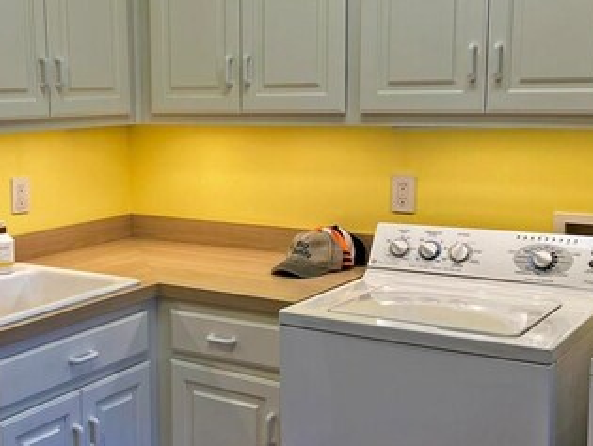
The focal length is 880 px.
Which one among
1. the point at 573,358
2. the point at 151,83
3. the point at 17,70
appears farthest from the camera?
the point at 151,83

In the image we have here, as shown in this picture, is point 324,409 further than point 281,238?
No

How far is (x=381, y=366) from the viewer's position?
6.88 ft

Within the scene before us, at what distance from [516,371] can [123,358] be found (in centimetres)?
108

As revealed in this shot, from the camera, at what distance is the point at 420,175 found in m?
2.79

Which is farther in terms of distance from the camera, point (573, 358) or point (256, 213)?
point (256, 213)

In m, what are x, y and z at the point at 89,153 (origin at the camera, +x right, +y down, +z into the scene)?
(-0.75, -0.25, 3.12)

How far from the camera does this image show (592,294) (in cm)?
235

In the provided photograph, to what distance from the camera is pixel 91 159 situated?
313 cm

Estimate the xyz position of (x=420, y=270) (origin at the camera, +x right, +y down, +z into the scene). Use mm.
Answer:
(350, 134, 2577)

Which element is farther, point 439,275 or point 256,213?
point 256,213

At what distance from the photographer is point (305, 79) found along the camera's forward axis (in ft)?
8.49

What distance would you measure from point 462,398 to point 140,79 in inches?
59.2

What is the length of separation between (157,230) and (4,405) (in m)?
1.28

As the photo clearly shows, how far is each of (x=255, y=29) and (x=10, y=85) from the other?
745mm

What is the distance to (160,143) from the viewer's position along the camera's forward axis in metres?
3.25

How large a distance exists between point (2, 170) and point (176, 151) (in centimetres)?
68

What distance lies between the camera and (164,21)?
9.16ft

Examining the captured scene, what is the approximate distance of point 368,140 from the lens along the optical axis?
284 centimetres

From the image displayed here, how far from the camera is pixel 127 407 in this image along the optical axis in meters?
2.49

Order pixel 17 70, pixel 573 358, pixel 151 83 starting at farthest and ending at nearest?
1. pixel 151 83
2. pixel 17 70
3. pixel 573 358

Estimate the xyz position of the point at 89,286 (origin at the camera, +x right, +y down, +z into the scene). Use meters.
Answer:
(-0.62, 0.19, 2.60)

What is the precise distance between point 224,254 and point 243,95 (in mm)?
572
